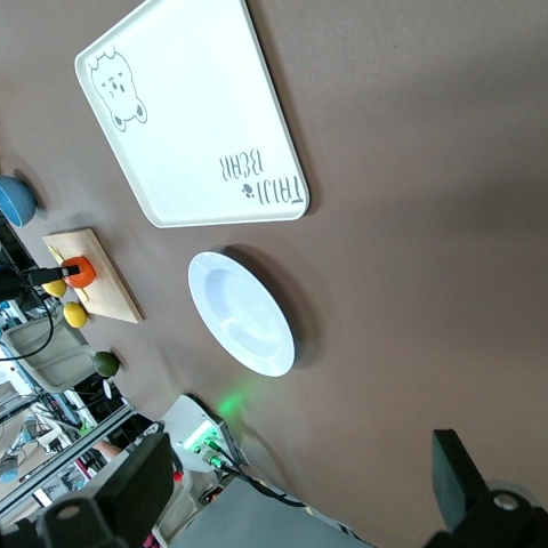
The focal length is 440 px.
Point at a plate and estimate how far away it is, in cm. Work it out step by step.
Pixel: (242, 314)
Edge pixels: (195, 256), (287, 371)
Span in the image = √((287 − 195)² + (371 − 256)²) = 147 px
Physical span ≈ 21.7 cm
Depth = focal length × physical span / span in the image = 440 × 21.7 / 147 = 65.0 cm
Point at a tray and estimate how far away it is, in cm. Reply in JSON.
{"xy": [176, 82], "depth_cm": 53.0}
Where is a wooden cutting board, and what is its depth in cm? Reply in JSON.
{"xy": [110, 299], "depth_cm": 106.6}
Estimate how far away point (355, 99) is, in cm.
39.6
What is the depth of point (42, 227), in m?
1.165
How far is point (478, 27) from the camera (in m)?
0.307
